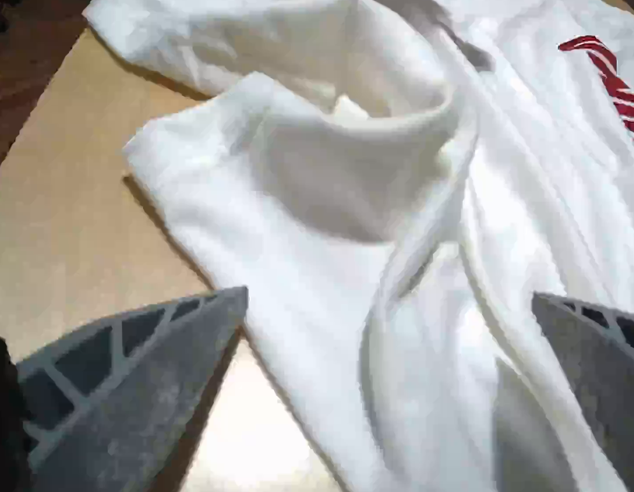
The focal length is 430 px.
Report the depth difference of the surface at (631,172) with respect to the shirt located at (383,166). (in cm)
Answer:
8.4
Report the depth difference of the surface at (61,32) with respect to the surface at (526,355). (in cm)
Answer:
120.6
Report the depth difference of the surface at (259,56) with respect to the surface at (593,347). (in cm)
Answer:
9.5
distance the surface at (631,172) and the shirt located at (383,166)
(in cm)
Answer:
18.0
How far into the scene is the surface at (14,294), counting from the camera (cm)?
Answer:
12.8
